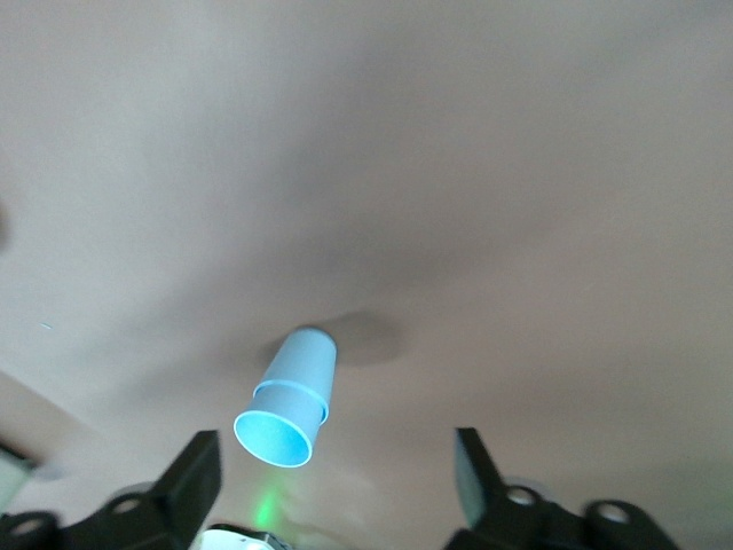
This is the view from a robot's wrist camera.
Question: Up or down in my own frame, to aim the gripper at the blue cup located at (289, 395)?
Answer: It's down.

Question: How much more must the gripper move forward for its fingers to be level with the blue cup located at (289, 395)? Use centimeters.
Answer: 22.6 centimeters or so.

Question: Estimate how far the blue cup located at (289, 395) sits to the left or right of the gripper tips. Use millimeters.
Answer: Approximately 59 millimeters to the left.

